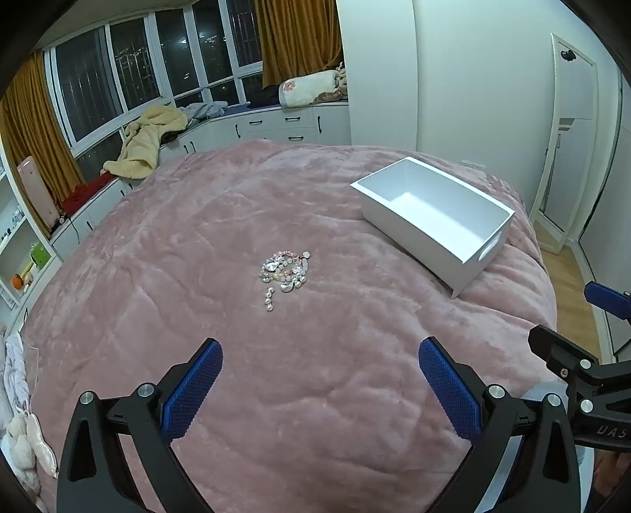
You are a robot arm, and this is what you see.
real distance the spot at pixel (x=190, y=462) to the spot at pixel (x=258, y=401):
161 mm
excess range of the spot at pixel (x=143, y=135) relative to the spot at pixel (x=190, y=462):
1156 mm
the spot at pixel (x=258, y=401) depth (from camera):
311 mm
depth at the spot at pixel (x=419, y=396):
274 mm
farther object (the spot at pixel (x=150, y=357) | the spot at pixel (x=449, y=143)):
The spot at pixel (x=449, y=143)
depth to the spot at pixel (x=192, y=438):
271 mm
3D dist the spot at pixel (x=192, y=438) to the spot at pixel (x=449, y=143):
1636 mm
